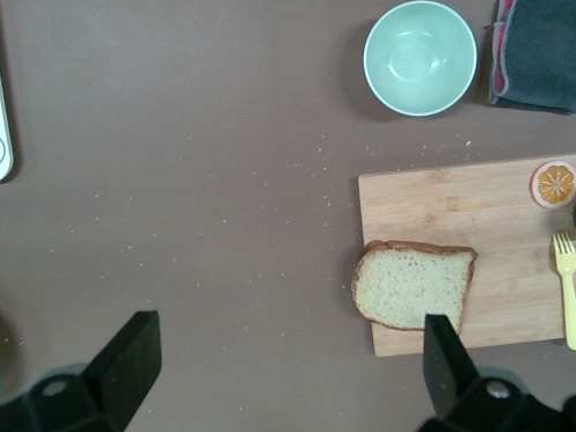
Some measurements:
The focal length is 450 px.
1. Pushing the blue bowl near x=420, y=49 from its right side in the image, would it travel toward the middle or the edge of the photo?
the middle
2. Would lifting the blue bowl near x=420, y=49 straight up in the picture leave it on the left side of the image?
no
